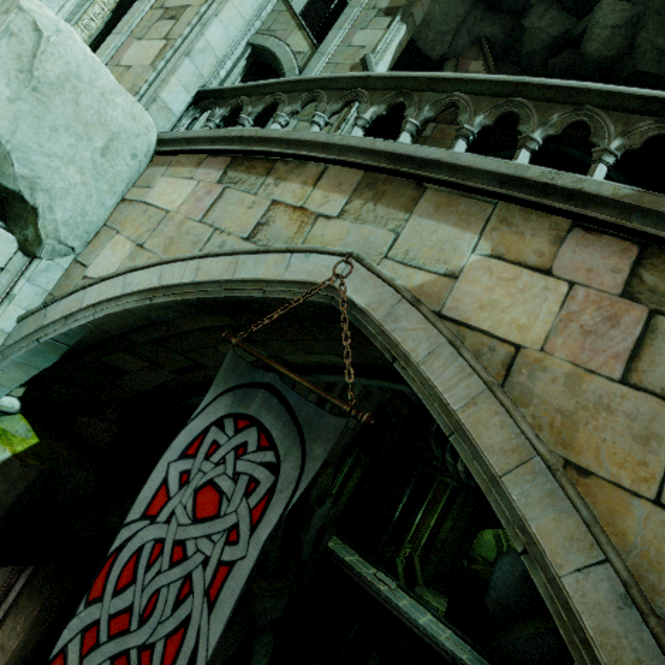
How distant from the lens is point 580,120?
4.49 metres

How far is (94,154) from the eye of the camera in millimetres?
5931

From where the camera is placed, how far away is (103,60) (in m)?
7.72

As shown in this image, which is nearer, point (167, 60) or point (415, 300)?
point (415, 300)

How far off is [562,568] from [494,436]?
33.5 inches

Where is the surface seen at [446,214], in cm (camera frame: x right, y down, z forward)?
(110, -117, 441)

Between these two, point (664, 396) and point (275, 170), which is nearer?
point (664, 396)

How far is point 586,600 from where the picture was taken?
9.61ft

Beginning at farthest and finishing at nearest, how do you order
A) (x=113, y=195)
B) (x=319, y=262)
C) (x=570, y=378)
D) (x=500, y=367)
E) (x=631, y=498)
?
(x=113, y=195) → (x=319, y=262) → (x=500, y=367) → (x=570, y=378) → (x=631, y=498)

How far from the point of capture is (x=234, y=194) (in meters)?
5.79

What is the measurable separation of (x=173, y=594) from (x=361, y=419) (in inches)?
87.2

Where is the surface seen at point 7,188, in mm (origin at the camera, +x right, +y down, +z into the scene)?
(-4225, -1874, 5510)

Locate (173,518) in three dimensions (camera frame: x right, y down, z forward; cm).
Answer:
(-149, 171, 429)

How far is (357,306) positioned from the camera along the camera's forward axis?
434 cm

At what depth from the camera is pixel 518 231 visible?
13.3ft

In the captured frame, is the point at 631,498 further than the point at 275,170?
No

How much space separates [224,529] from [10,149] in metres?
5.07

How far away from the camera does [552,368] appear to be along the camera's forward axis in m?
3.56

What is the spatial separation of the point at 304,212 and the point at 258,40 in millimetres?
12093

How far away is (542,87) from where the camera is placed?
4.65m

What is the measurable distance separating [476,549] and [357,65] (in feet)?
133

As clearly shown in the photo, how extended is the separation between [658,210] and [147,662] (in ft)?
17.9

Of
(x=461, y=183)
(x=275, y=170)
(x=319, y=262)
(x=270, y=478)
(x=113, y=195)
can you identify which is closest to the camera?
(x=270, y=478)
